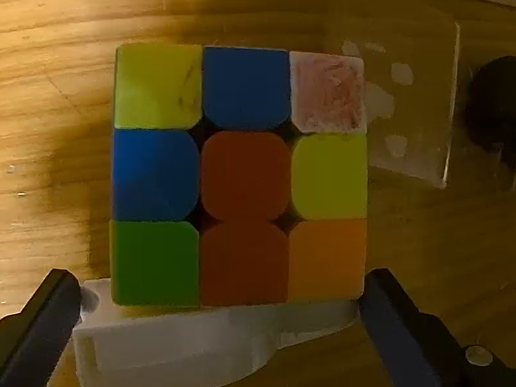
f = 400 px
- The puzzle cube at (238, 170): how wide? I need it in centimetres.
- 5.3 cm
